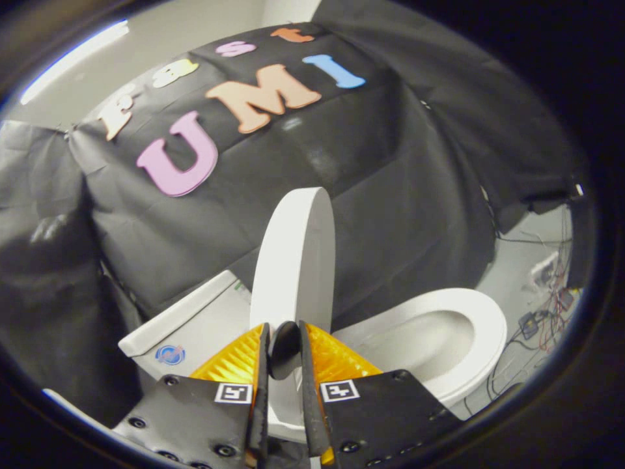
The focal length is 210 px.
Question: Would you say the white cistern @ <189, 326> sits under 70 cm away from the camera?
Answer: Yes.

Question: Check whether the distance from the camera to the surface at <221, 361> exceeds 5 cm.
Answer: Yes.

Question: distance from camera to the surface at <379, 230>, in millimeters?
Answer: It's roughly 688 mm from the lens.

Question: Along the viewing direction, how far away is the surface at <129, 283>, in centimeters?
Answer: Approximately 56.2 cm.

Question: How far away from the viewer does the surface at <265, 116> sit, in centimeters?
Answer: The depth is 58.7 cm.

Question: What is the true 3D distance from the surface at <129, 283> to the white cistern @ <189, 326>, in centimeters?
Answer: 55.9 cm

